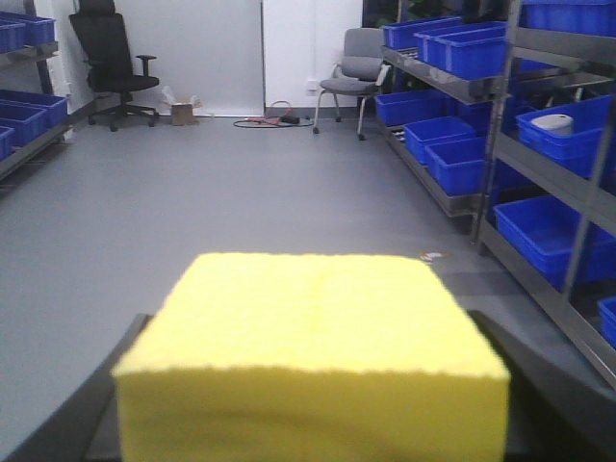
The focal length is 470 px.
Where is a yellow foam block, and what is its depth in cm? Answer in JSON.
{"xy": [272, 358], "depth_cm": 7.0}
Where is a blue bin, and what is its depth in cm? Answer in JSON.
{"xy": [537, 225], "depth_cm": 198.5}
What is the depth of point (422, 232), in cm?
233.4
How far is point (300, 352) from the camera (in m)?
0.072
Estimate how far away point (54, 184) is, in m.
2.990
